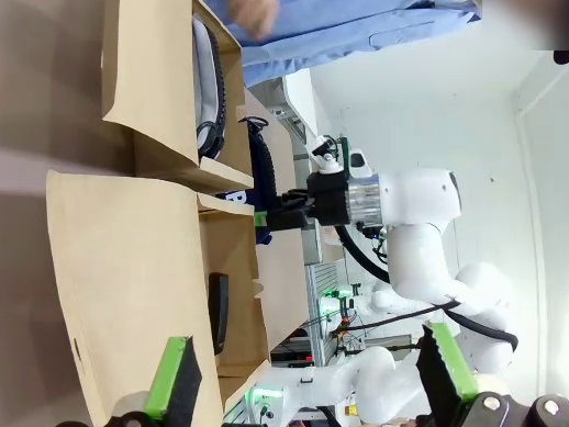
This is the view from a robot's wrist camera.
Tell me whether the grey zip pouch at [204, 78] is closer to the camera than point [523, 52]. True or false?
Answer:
true
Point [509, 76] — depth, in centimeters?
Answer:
About 289.7cm.
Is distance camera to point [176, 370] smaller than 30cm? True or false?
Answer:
true
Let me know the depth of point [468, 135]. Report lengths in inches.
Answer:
129.9in.
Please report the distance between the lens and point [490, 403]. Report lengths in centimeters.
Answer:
That's 8.5cm.
